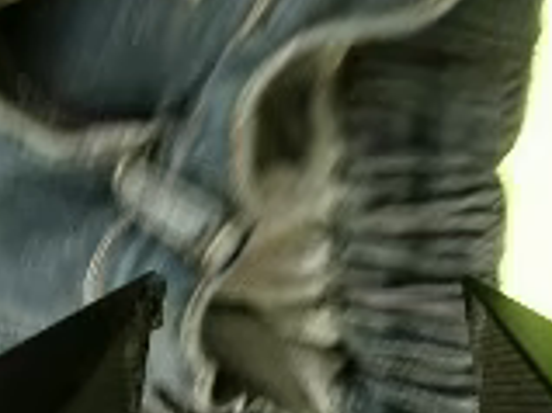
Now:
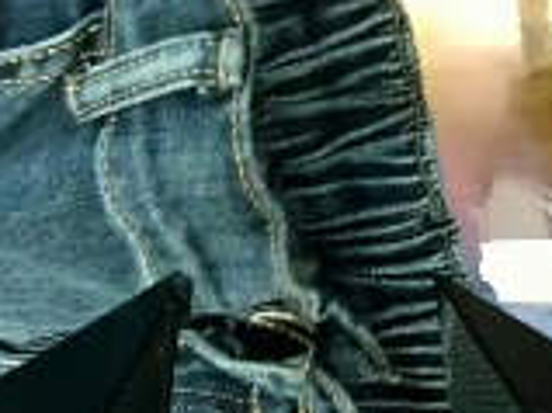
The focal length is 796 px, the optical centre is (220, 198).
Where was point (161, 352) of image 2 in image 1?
on the gripper
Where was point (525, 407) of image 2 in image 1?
on the gripper
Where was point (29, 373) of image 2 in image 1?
on the gripper
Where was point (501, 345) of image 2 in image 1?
on the gripper
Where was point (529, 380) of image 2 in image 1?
on the gripper
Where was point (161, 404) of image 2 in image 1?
on the gripper
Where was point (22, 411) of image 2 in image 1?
on the gripper
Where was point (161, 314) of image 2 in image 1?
on the gripper
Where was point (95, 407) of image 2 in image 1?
on the gripper
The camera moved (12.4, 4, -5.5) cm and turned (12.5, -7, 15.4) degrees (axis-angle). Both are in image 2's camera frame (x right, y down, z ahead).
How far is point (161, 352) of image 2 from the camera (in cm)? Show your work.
Match in image 1: it moves with the camera, so can't triangulate
Depth ~ 14.4 cm
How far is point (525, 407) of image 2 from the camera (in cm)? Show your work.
Match in image 1: it moves with the camera, so can't triangulate
Depth ~ 11.7 cm
